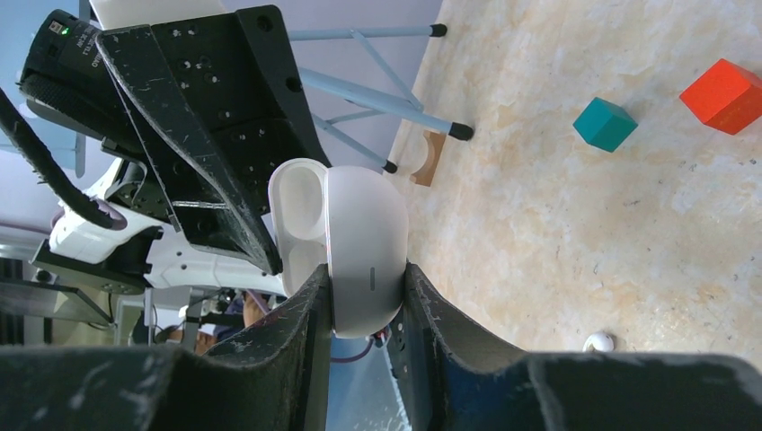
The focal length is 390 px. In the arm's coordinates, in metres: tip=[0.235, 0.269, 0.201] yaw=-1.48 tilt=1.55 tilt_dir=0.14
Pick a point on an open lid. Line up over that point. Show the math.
Open lid: at (296, 202)
Going straight down, the gripper lands at: (370, 271)
Error right in the picture ~ 0.016 m, ignoring height (the point only appears left of the landing spot because of the viewpoint)
Error up in the picture ~ 0.012 m
Picture right, in the arm's axes = (cos(yaw), sin(yaw)) = (cos(-1.48), sin(-1.48)) = (0.091, -0.996)
Picture up, in the arm's axes = (-sin(yaw), cos(yaw)) = (0.996, 0.091)
Move = error right * picture right + error up * picture up = 0.016 * (0.091, -0.996) + 0.012 * (0.996, 0.091) = (0.013, -0.015) m
New position = tip + move = (0.235, 0.269) + (0.013, -0.015) = (0.248, 0.254) m
Distance to move = sqrt(0.013**2 + (-0.015)**2) = 0.01985 m
Already lined up (within 0.02 m)? 0.01985 < 0.02, so yes
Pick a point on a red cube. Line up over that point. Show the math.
Red cube: at (728, 94)
Going straight down, the gripper lands at: (370, 271)
Error right in the picture ~ 0.086 m
Error up in the picture ~ 0.092 m
Picture right, in the arm's axes = (cos(yaw), sin(yaw)) = (cos(-1.48), sin(-1.48)) = (0.091, -0.996)
Picture up, in the arm's axes = (-sin(yaw), cos(yaw)) = (0.996, 0.091)
Move = error right * picture right + error up * picture up = 0.086 * (0.091, -0.996) + 0.092 * (0.996, 0.091) = (0.099, -0.077) m
New position = tip + move = (0.235, 0.269) + (0.099, -0.077) = (0.334, 0.192) m
Distance to move = sqrt(0.099**2 + (-0.077)**2) = 0.125 m
Already lined up (within 0.02 m)? 0.125 >= 0.02, so no
